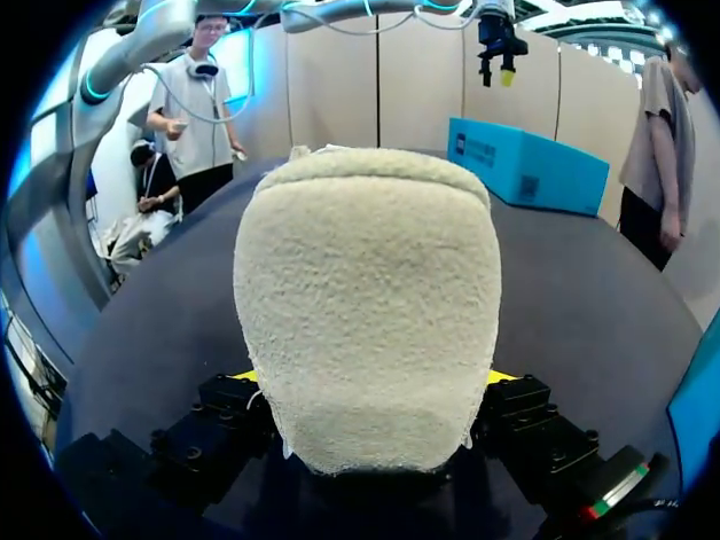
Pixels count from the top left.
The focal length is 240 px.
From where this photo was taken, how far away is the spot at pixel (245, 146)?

173.1 centimetres

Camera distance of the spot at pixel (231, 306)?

19.6 centimetres

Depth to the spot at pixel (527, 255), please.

23.9 centimetres

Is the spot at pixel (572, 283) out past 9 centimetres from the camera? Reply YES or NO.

YES

